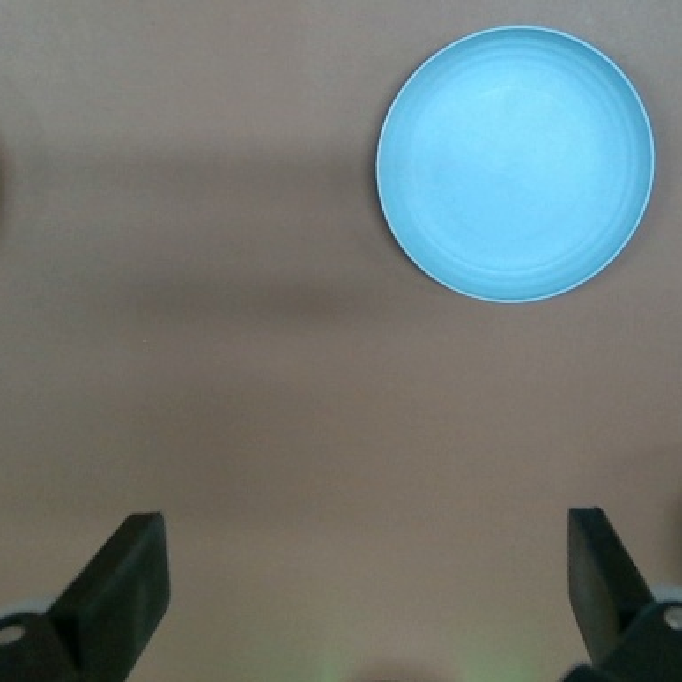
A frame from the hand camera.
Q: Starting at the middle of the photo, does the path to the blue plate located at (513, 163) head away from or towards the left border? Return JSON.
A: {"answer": "away from"}
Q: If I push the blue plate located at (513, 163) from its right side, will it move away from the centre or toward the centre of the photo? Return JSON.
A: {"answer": "toward the centre"}
